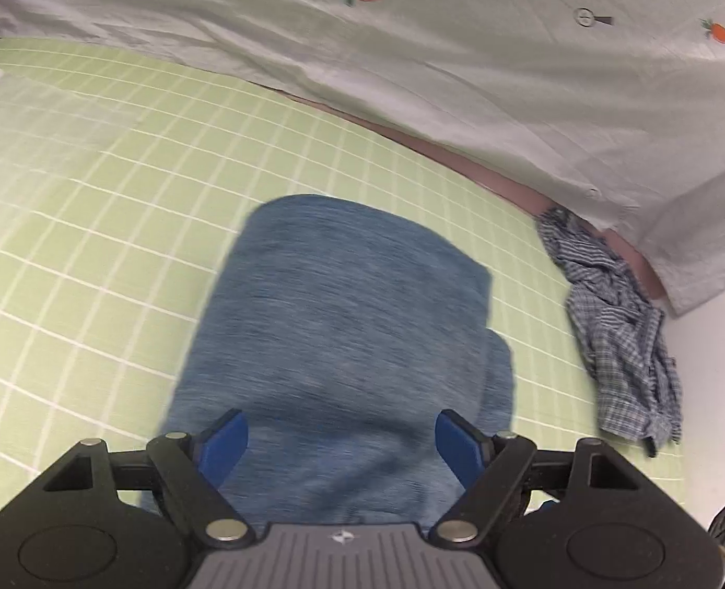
| 3D distance between point x=671, y=266 and point x=305, y=138 | 74.8 cm |
| greater camera distance (point x=28, y=339, point x=565, y=342) | Point x=565, y=342 |
| distance between point x=565, y=342 and point x=642, y=117 | 39.1 cm |
| point x=305, y=138 camera range | 39.7 cm |
| estimated depth of point x=642, y=117 | 45.6 cm |
| d(point x=334, y=187, point x=663, y=407) | 58.0 cm |
